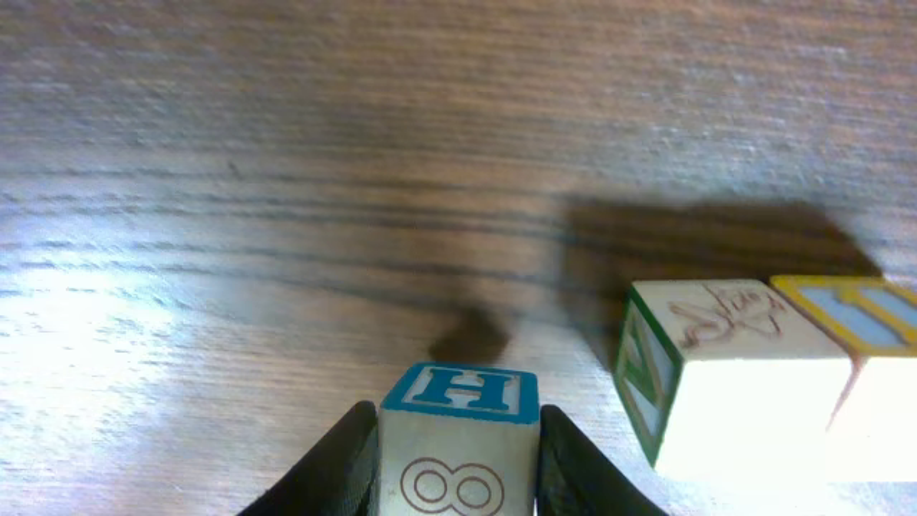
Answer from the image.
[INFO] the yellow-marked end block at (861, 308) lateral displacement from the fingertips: 0.08 m to the right.
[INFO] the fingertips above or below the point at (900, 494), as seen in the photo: Above.
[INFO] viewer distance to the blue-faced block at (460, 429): 0.08 m.
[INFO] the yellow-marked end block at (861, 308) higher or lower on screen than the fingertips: Higher.
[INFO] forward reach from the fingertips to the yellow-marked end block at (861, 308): 0.01 m.
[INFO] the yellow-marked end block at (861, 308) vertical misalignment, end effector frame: 0.02 m up.
